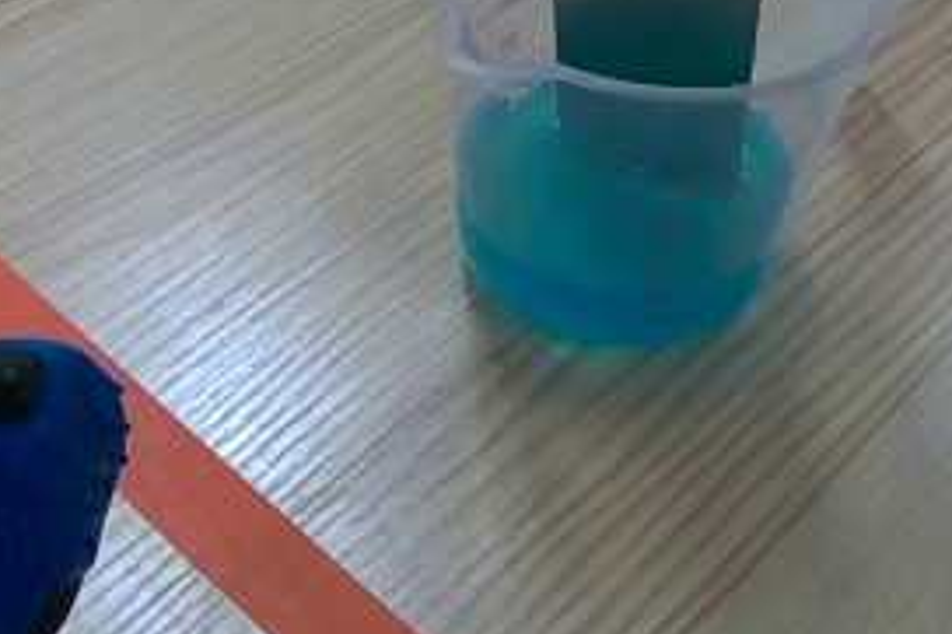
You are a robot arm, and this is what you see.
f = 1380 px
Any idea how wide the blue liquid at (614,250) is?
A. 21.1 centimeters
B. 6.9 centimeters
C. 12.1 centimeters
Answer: B. 6.9 centimeters
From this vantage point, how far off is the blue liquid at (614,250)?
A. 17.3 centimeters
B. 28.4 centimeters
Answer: B. 28.4 centimeters
